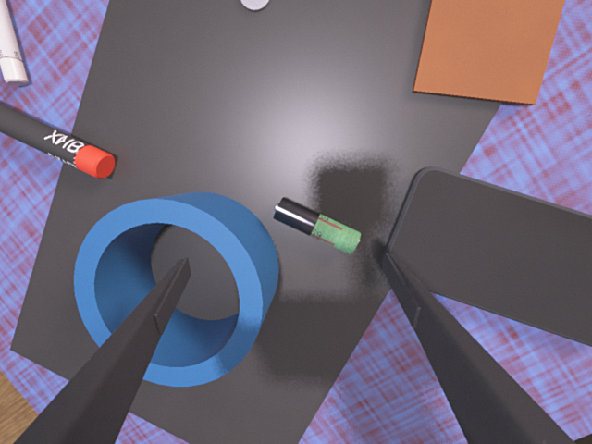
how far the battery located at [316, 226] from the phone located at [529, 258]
About 4.6 in

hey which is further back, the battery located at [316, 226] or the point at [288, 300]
The point at [288, 300]

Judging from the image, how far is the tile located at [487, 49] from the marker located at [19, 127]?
About 10.4 in

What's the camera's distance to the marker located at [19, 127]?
About 6.5 in

